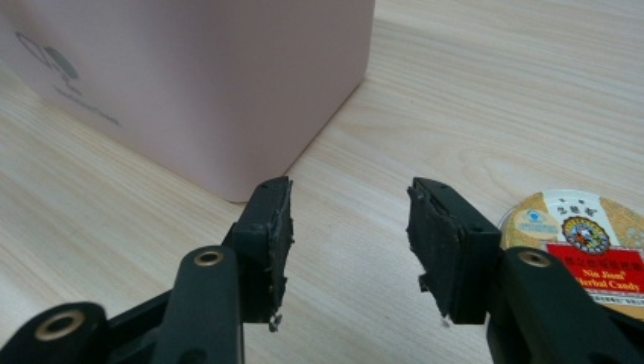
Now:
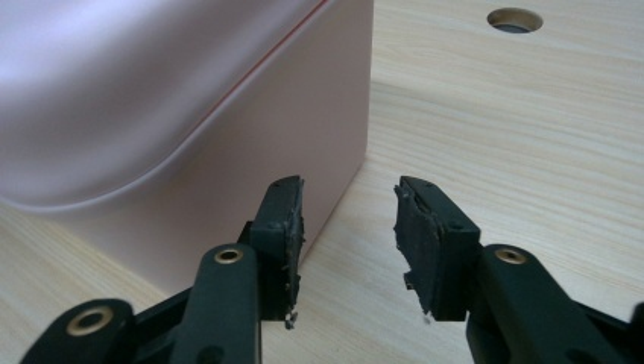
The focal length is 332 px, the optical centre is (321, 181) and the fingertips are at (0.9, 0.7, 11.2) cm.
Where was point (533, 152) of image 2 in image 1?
[523, 83]
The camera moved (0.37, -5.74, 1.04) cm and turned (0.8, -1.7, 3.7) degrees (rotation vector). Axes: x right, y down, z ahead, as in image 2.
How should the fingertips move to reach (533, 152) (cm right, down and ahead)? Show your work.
In image 1: (523, 83)
Lens distortion: small
Without the rotation = (523, 83) rotated by (-0.8, 1.7, -3.7) degrees = (529, 73)
Shift in y = 73 − 152 = -79 px
Pixels from centre = 73 − 181 = -108 px
Depth = (focal length × move down − pixels from centre × move ahead) / shift = (332 × (-5.74) − (-108) × 1.04) / (-79) = (-1905.68 − (-112.32)) / (-79) = -1793.36 / (-79) = 22.7 cm
Right of the camera ≈ 14.7 cm
Down from the camera ≈ -2.0 cm
Offset = (right, down, depth) − fingertips = (14.7, -2.0, 22.7) − (0.9, 0.7, 11.2) = (13.8, -2.7, 11.5) cm
If I closed now, would that point be between the fingertips? no
